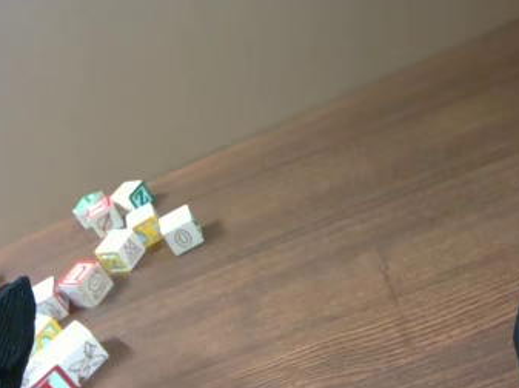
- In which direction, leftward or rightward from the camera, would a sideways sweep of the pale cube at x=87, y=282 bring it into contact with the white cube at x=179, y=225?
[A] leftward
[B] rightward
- [B]
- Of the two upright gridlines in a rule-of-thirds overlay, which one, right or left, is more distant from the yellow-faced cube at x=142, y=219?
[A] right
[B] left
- [A]
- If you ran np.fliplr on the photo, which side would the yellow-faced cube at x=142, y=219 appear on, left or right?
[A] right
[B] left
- [A]
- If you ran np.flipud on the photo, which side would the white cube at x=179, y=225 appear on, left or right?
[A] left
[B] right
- [A]
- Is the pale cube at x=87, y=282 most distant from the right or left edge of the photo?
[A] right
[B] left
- [A]
